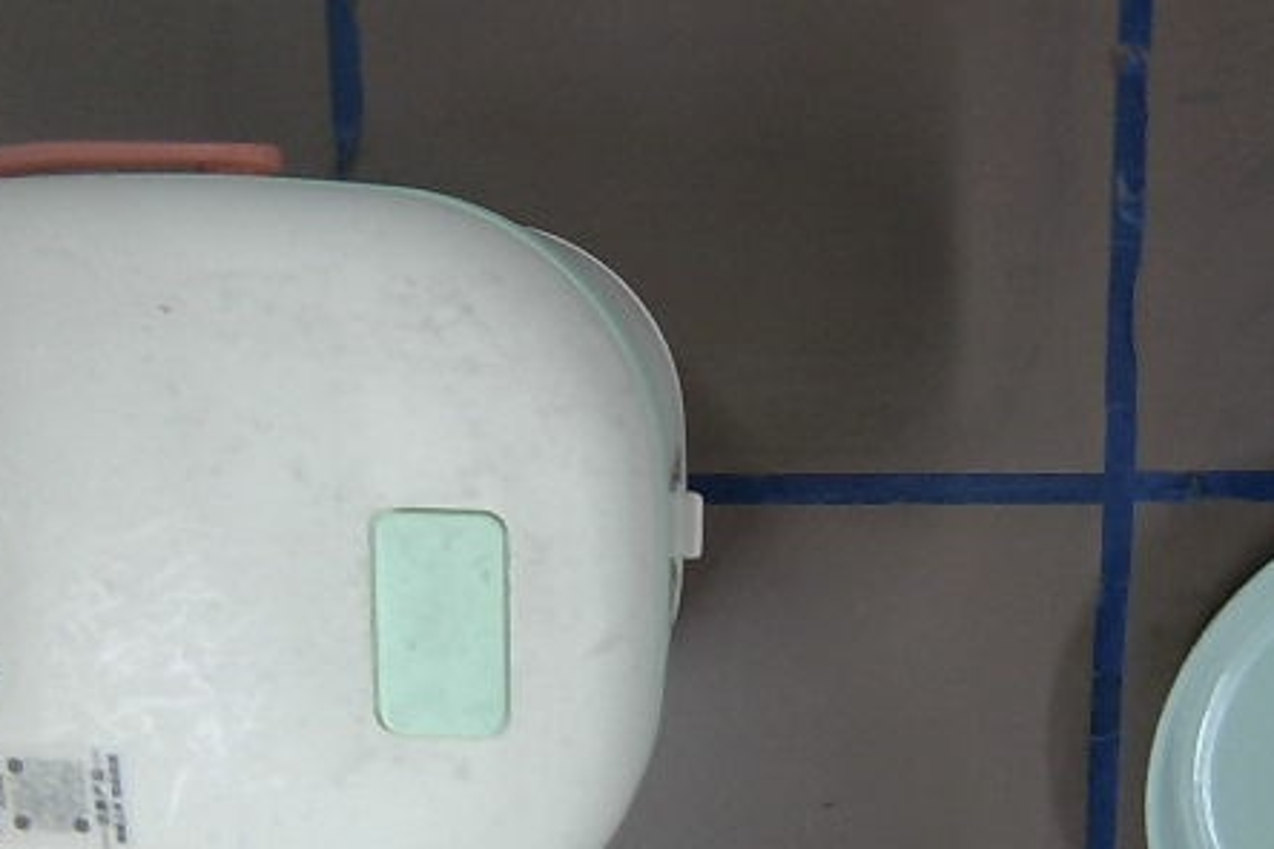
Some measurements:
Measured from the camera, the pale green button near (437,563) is 25 cm away.
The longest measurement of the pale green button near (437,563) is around 4 cm.
